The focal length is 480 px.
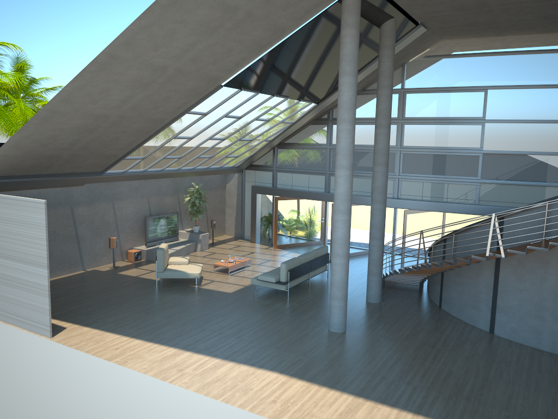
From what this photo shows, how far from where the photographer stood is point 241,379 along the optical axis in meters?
8.13

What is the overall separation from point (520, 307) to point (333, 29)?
7.07 m

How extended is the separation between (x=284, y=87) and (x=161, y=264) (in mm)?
5808

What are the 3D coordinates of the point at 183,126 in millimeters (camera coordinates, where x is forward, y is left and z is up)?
(12540, 2468, 2156)

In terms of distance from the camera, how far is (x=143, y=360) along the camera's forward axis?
876 cm

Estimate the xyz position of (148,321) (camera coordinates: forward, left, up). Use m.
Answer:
(10.64, 2.87, -2.46)

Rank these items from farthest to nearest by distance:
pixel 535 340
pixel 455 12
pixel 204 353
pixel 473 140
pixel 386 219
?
pixel 386 219 → pixel 473 140 → pixel 455 12 → pixel 535 340 → pixel 204 353

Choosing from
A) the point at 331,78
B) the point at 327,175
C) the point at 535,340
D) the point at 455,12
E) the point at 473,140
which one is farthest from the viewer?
the point at 327,175

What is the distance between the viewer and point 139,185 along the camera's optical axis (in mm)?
16252

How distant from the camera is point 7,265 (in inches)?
398

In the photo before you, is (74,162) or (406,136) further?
(406,136)

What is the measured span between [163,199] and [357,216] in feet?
22.8

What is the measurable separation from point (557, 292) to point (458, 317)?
97.0 inches

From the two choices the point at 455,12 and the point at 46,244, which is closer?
the point at 46,244

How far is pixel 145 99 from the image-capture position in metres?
10.3

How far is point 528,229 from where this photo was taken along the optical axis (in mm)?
9646

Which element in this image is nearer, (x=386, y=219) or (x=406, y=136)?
(x=406, y=136)

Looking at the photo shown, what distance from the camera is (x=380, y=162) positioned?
465 inches

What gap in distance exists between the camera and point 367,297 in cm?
1238

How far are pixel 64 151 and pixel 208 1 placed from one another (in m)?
5.43

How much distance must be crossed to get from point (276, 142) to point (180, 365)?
10444 mm

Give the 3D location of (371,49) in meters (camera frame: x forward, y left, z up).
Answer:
(12.74, -2.43, 4.20)

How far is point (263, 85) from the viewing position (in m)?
12.1
